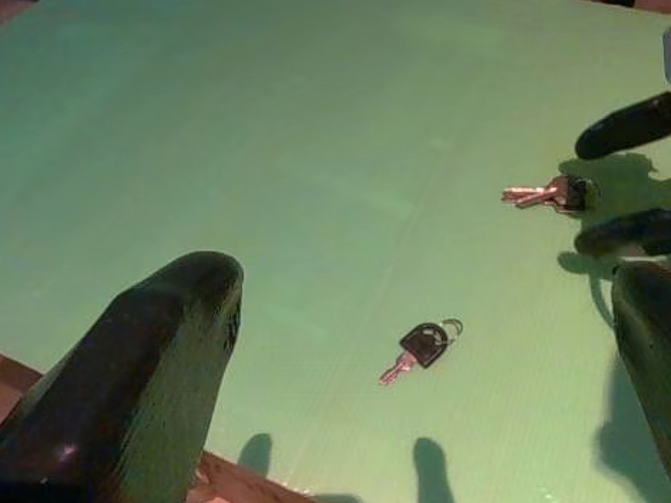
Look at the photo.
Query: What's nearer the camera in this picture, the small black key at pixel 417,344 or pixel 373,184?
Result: The small black key at pixel 417,344
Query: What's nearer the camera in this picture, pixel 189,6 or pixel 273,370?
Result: Pixel 273,370
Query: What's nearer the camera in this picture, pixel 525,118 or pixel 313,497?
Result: Pixel 313,497
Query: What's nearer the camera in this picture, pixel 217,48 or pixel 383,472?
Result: Pixel 383,472
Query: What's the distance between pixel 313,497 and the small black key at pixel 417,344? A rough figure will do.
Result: 9 cm
